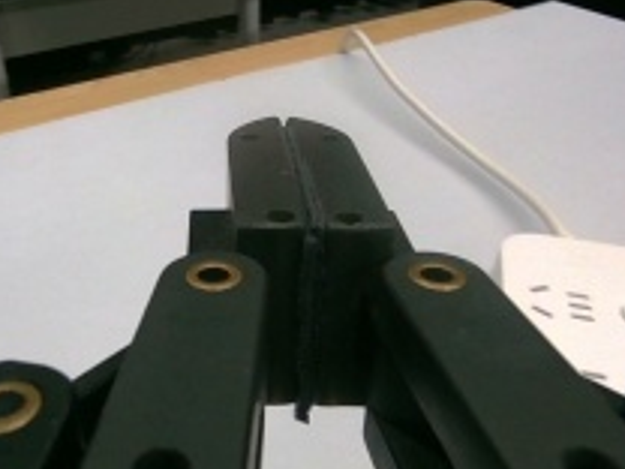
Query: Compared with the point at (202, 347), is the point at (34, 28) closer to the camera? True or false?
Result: False
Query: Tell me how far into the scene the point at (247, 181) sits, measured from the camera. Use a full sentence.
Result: The distance between the lens and the point at (247, 181) is 100mm.
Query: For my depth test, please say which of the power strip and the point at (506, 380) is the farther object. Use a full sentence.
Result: Between the power strip and the point at (506, 380), the object deeper in the scene is the power strip.
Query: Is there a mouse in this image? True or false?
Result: False
